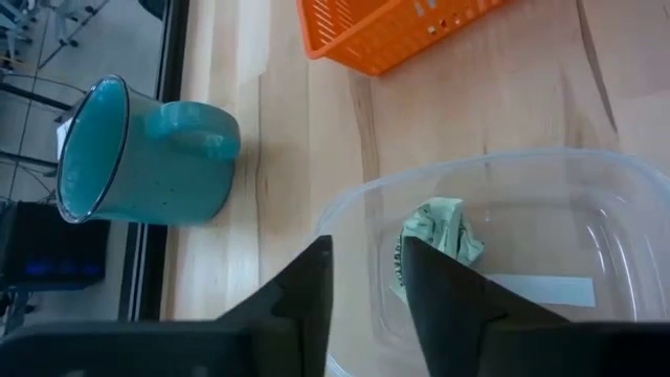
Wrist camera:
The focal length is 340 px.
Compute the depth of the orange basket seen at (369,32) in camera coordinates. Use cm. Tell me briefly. Depth: 18.0 centimeters.
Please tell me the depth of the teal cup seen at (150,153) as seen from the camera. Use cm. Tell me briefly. Its depth is about 23.1 centimeters.
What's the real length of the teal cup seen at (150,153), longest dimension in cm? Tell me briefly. I'd put the teal cup seen at (150,153) at 13.7 centimeters.
